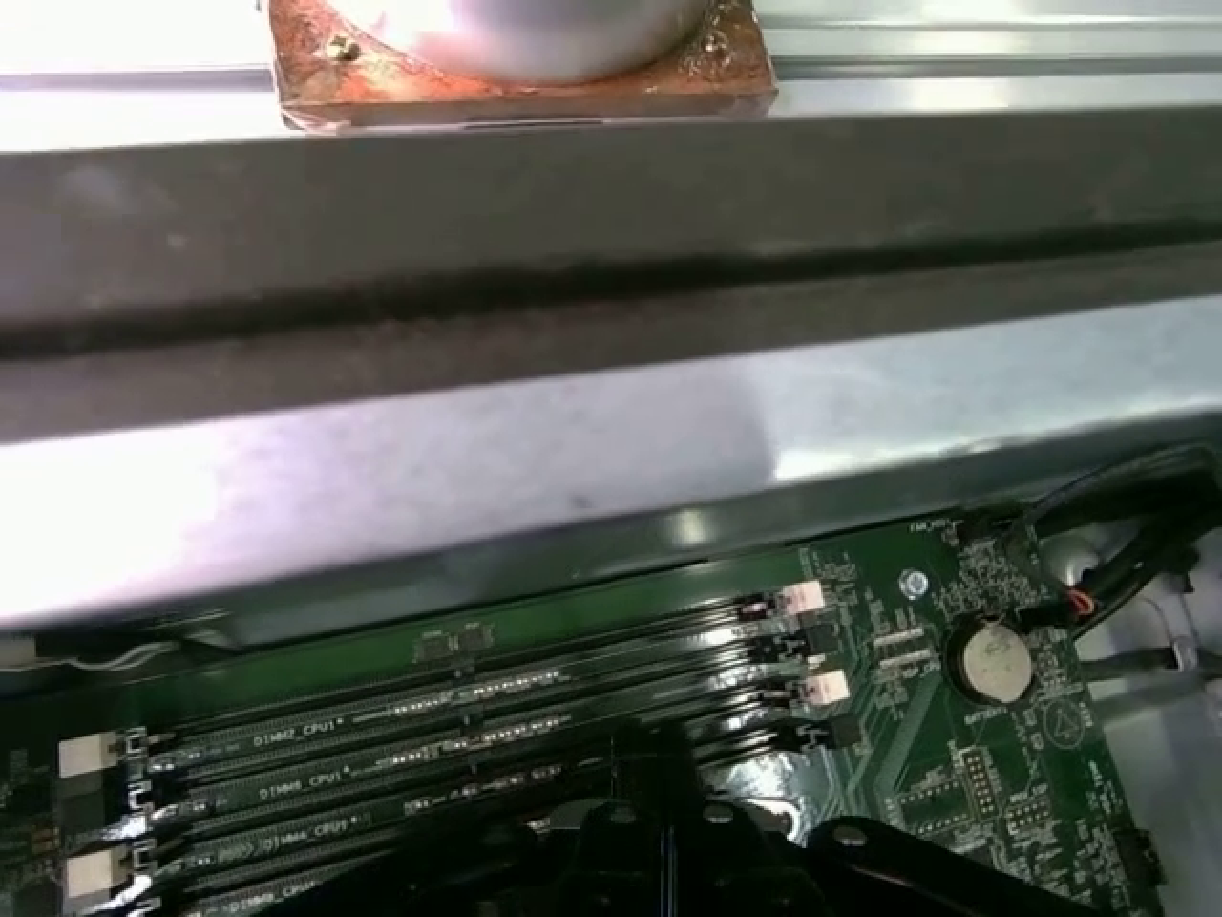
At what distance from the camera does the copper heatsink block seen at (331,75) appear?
Seen from the camera, the copper heatsink block seen at (331,75) lies at a depth of 0.216 m.
